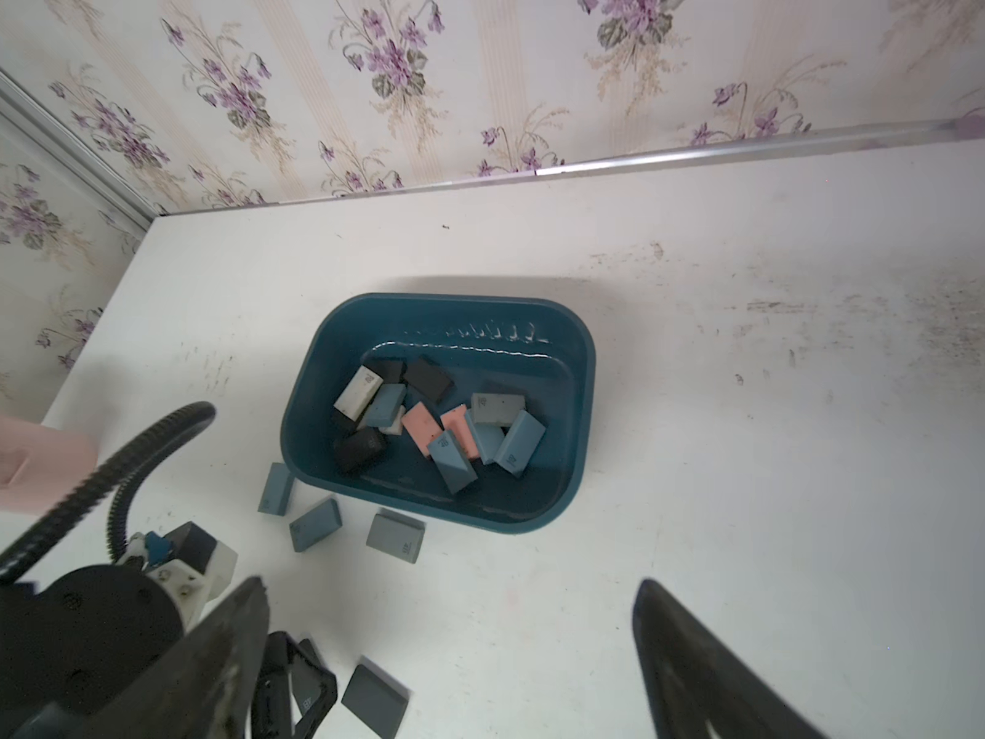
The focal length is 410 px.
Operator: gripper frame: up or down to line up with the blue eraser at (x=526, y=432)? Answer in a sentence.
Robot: Move the gripper down.
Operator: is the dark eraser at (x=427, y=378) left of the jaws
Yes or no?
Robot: yes
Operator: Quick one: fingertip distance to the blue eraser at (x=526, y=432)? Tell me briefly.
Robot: My estimate: 24.4 cm.
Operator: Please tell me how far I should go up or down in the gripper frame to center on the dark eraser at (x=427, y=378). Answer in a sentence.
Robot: It's 9.3 cm down in the gripper's frame.
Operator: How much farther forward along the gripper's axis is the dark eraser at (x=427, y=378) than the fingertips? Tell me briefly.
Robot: 27.9 cm ahead.
